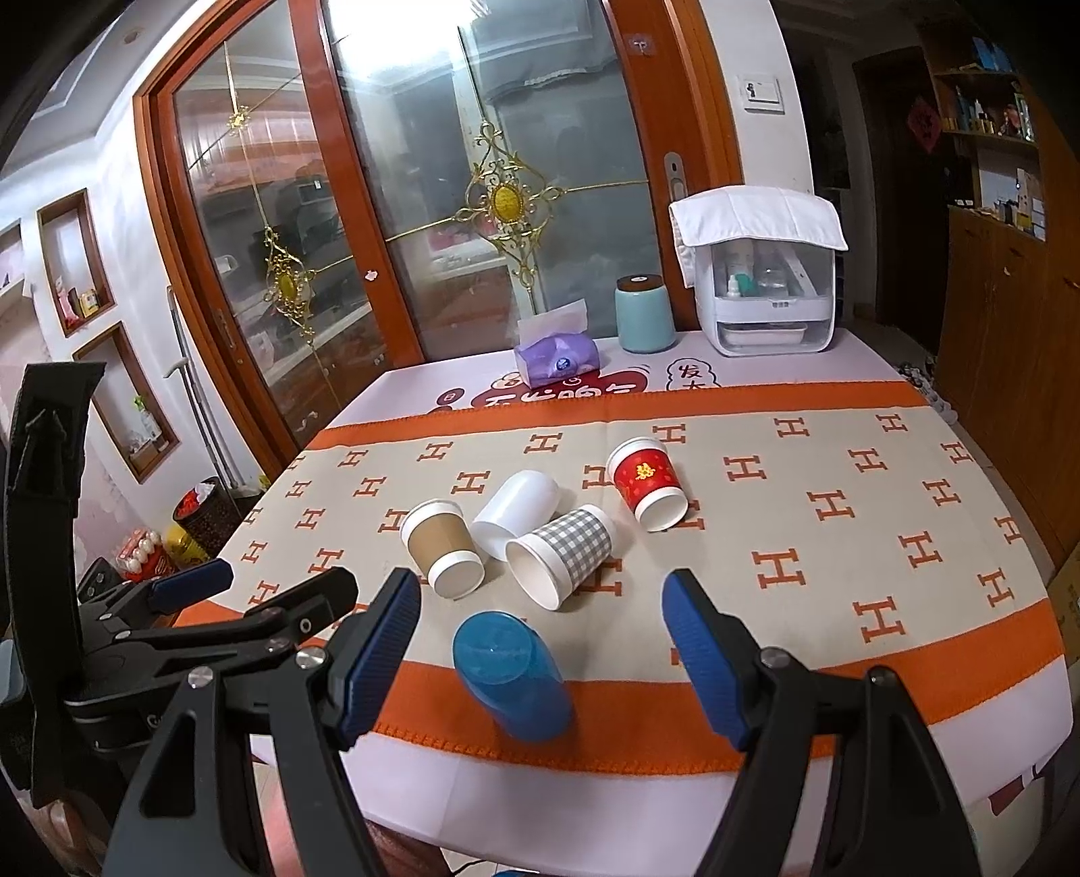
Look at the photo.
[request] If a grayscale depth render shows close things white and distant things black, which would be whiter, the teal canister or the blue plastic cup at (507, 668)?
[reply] the blue plastic cup
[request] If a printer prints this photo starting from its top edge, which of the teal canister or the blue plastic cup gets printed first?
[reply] the teal canister
